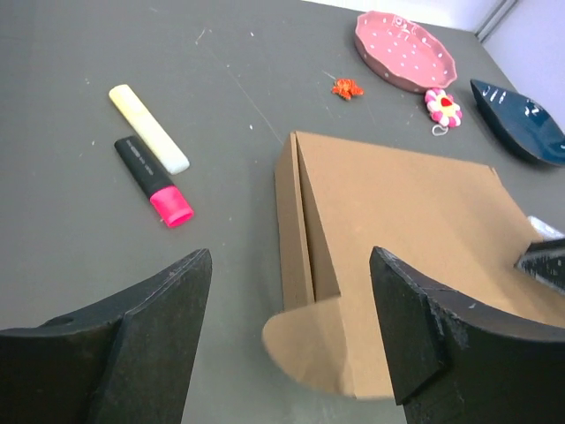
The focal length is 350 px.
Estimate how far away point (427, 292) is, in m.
0.09
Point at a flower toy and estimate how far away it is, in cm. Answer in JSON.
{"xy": [446, 112], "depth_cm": 53.3}
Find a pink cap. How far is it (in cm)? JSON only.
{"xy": [175, 211], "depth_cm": 30.7}
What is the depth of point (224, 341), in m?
0.28
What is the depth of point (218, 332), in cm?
28.3
